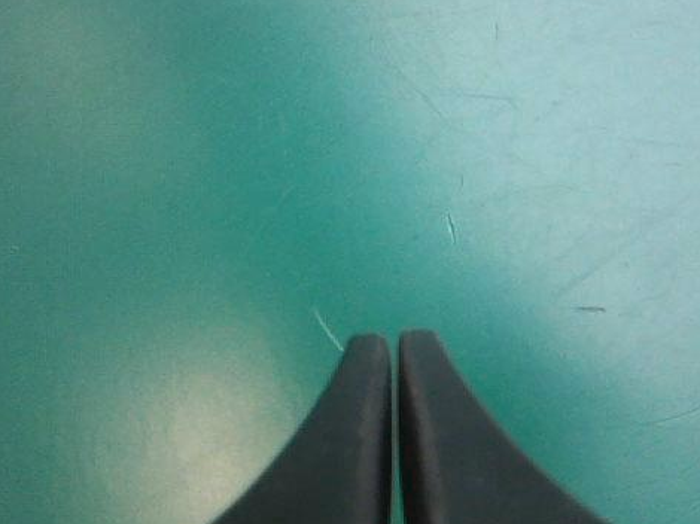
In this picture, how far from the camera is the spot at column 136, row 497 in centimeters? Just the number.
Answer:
25.8
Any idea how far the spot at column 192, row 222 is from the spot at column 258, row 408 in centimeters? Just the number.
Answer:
6.7
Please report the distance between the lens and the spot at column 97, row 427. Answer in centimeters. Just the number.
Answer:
26.2
